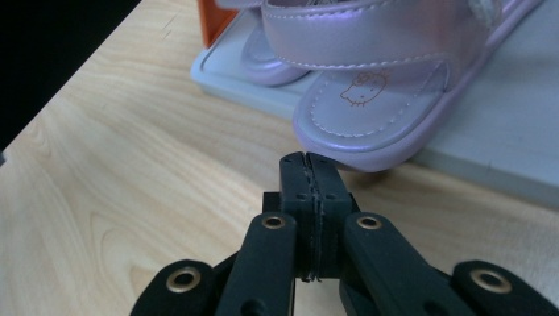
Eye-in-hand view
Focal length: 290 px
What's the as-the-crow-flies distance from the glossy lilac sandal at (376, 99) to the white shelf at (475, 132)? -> ~1.4 inches
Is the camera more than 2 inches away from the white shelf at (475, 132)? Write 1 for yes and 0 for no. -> 1
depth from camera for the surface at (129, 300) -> ~5.7 inches
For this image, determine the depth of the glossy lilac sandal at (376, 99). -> ~4.3 inches
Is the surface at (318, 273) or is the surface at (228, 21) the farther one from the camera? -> the surface at (228, 21)
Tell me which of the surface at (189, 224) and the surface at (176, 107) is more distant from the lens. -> the surface at (176, 107)
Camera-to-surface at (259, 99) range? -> ~6.4 inches
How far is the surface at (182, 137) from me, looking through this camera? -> ~7.7 inches
